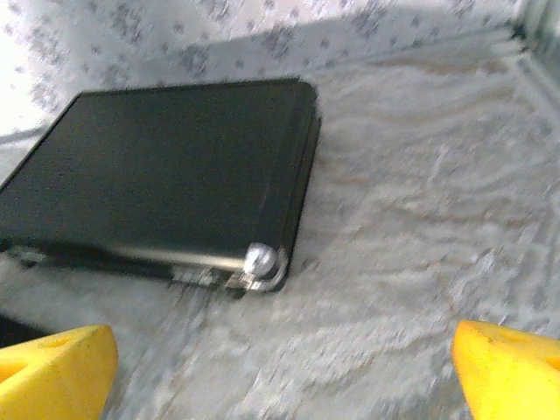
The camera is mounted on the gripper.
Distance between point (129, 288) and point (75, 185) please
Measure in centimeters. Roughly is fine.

10 centimeters

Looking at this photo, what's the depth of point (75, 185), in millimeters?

294 millimeters

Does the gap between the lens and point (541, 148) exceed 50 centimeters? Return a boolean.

false

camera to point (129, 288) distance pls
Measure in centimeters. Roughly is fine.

31 centimeters

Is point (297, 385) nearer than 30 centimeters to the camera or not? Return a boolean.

true

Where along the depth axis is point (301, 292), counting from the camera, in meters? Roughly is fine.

0.27 meters

